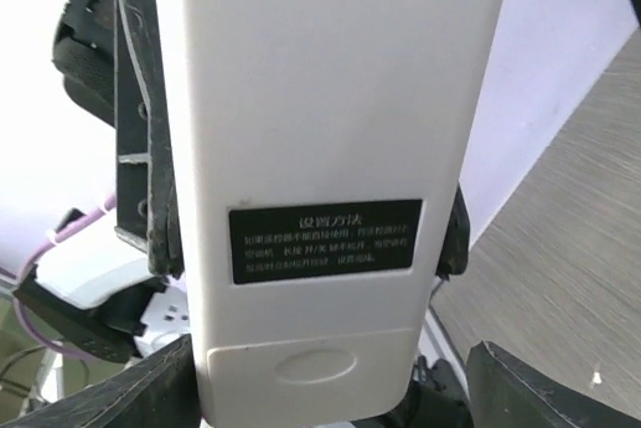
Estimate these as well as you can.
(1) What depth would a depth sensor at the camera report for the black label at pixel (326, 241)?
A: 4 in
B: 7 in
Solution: A: 4 in
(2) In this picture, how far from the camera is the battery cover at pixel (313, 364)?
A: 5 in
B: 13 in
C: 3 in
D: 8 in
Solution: A: 5 in
